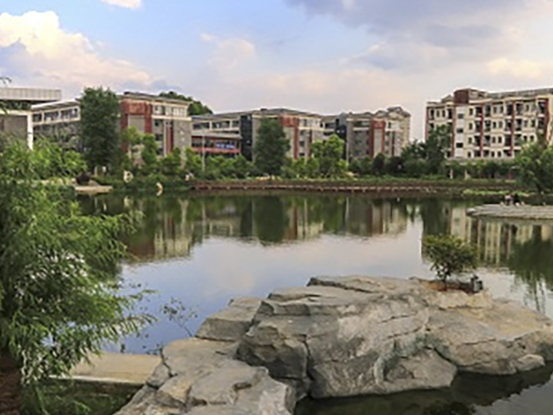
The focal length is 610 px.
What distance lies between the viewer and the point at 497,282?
49.6 ft

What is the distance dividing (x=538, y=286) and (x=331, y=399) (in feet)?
29.5

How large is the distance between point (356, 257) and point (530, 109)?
50891 mm

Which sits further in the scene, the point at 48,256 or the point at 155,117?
the point at 155,117

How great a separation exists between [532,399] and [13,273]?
6410 millimetres

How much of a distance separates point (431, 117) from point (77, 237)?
235 feet

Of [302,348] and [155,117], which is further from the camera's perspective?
[155,117]

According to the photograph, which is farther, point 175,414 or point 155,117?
point 155,117

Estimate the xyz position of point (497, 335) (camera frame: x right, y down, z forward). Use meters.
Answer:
(3.31, 1.92, 9.11)

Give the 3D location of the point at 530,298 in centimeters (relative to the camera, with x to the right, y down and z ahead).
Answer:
(557, 198, 1331)

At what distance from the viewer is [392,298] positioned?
8.62m

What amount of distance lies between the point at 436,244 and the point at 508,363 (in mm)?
3253

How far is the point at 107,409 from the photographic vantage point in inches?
256

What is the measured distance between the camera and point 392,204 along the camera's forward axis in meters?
42.5

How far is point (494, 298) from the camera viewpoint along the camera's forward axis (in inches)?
479

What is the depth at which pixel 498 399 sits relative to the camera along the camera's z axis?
788cm

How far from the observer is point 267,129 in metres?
63.9

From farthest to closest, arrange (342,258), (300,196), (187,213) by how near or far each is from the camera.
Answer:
(300,196), (187,213), (342,258)

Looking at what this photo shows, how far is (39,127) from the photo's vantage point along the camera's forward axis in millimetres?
73141

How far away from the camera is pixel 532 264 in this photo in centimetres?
1770

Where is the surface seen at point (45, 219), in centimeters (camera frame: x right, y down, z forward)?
(-203, 11, 539)

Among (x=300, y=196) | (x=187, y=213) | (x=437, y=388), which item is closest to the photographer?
(x=437, y=388)

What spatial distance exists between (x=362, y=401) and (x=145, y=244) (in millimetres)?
14862
